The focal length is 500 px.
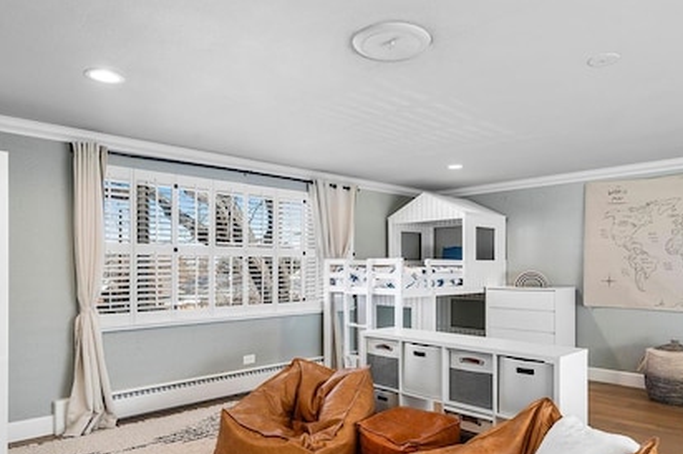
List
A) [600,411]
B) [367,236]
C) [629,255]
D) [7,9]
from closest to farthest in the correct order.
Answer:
[7,9] → [600,411] → [629,255] → [367,236]

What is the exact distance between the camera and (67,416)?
3733mm

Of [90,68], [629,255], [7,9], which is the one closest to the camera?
[7,9]

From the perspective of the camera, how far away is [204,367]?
4554 mm

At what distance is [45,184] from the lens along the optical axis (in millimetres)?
3848

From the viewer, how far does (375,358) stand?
340 cm

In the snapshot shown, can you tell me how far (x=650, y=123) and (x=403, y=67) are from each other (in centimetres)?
210

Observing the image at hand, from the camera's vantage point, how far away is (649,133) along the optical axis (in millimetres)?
3835

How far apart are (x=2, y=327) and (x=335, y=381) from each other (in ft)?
7.14

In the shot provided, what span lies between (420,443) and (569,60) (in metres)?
2.10

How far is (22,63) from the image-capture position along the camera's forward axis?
2678mm

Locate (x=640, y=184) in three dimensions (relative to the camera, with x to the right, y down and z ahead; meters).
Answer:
(3.02, -0.41, 4.99)

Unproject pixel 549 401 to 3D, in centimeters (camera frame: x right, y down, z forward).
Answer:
(105, 88, 241)

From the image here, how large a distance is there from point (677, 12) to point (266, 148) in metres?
3.09

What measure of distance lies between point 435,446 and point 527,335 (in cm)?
310

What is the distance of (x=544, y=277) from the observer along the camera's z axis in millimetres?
5725

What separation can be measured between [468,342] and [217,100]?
2.14 metres

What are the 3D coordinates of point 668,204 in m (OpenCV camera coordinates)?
(3.19, -0.21, 4.80)

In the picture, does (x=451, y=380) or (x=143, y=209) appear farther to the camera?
(x=143, y=209)

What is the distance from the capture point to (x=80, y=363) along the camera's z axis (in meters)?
3.80

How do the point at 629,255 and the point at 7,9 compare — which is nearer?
the point at 7,9

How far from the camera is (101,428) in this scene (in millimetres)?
3799
